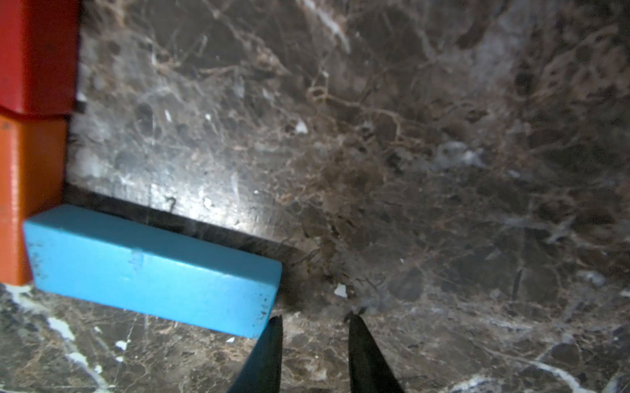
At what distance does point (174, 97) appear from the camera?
7.3 centimetres

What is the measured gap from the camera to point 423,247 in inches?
3.65

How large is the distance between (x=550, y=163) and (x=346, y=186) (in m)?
0.074

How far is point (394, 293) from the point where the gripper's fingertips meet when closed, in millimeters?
39

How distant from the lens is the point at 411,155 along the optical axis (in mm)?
79

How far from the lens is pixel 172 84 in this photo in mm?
71

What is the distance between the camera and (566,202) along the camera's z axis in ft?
0.282

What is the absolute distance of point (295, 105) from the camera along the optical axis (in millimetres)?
74

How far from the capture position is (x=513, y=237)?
0.091m

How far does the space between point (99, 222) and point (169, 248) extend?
27mm

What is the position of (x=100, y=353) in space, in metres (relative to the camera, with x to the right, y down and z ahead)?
(-0.110, 0.073, 0.114)

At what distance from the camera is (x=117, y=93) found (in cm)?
7.2

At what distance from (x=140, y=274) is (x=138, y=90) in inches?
2.32

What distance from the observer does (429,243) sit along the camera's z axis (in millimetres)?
92

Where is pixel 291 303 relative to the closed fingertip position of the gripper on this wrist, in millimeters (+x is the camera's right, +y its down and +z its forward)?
(-10, -7, 8)

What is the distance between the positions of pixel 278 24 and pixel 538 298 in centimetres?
15.2

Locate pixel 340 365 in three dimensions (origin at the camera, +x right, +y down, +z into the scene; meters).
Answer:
(0.015, 0.082, 0.118)

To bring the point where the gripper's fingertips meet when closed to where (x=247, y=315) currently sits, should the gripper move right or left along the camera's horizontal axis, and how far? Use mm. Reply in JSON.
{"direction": "left", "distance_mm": 25}

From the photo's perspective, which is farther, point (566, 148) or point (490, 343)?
point (490, 343)

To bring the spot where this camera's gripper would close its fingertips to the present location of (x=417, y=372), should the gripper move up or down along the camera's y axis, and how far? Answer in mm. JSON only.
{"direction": "down", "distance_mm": 36}

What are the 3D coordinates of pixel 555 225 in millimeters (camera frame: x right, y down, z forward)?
(99, 9, 89)

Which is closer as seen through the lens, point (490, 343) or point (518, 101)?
point (518, 101)

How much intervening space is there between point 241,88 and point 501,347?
16.5cm

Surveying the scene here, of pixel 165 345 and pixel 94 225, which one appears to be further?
pixel 165 345

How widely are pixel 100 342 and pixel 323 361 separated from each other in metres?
0.114
